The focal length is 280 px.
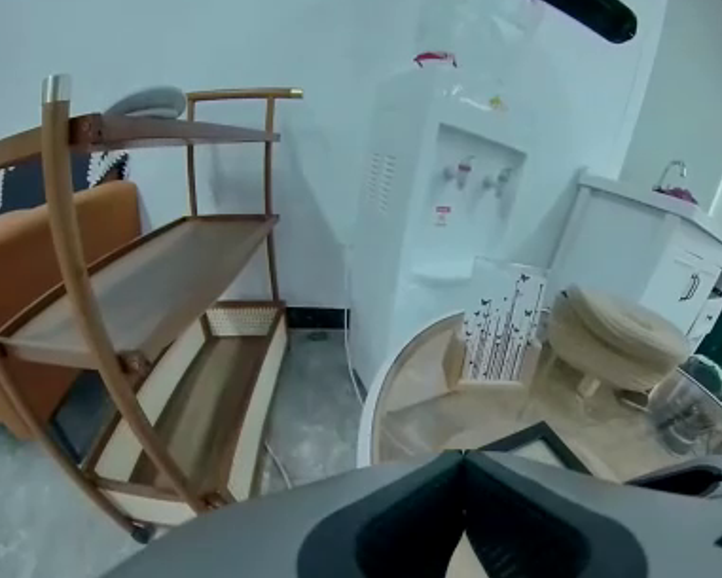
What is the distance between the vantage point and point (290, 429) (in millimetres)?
737

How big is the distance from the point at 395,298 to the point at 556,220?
2.847 feet

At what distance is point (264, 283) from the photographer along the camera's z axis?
3.249 feet

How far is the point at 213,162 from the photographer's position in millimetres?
877

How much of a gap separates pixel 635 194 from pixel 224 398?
140.4cm

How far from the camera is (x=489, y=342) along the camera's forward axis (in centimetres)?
27.5

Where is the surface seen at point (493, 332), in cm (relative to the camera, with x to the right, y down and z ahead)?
(13.6, 4.6, 27.3)

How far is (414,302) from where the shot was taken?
1.990 feet

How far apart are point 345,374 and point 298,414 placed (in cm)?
20.3

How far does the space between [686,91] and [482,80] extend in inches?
62.06

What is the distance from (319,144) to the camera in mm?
868

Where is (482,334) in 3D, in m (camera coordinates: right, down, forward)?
(0.123, 0.047, 0.274)

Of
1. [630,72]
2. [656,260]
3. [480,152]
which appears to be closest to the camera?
[480,152]

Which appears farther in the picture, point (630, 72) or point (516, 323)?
point (630, 72)

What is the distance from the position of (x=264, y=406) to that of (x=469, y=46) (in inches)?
36.51

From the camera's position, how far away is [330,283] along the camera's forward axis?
3.503 feet

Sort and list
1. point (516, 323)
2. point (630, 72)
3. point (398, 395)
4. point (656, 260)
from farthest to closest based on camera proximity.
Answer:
point (630, 72)
point (656, 260)
point (398, 395)
point (516, 323)

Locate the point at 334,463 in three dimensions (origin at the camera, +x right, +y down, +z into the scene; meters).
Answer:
(-0.085, 0.419, 0.653)

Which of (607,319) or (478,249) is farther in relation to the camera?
(478,249)

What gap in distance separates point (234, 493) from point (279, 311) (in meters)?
0.536

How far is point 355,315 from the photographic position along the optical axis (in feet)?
2.868

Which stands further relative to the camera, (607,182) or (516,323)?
(607,182)

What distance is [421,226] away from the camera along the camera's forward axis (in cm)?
55.3
